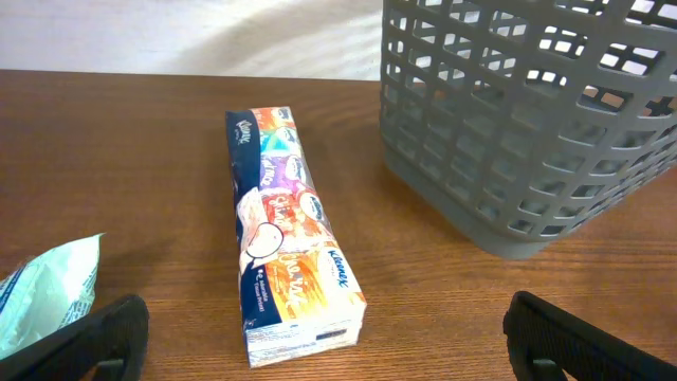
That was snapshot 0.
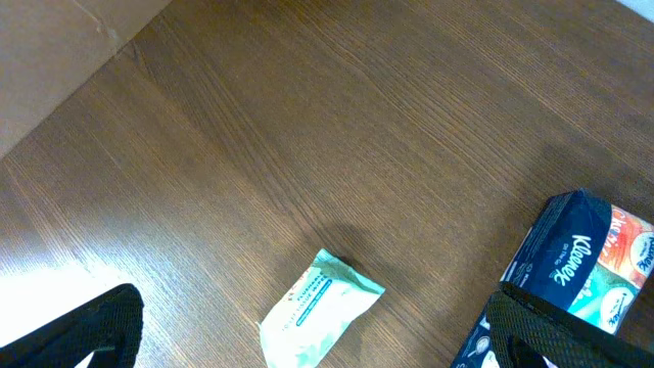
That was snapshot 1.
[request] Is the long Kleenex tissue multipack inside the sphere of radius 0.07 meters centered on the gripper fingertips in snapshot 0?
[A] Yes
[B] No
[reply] B
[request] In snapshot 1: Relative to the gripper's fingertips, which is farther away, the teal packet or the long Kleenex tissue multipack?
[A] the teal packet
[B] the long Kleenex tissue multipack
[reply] B
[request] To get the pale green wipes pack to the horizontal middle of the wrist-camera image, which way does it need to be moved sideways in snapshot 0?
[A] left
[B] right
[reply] B
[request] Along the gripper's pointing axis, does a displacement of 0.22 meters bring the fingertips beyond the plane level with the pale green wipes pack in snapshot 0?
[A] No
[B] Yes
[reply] B
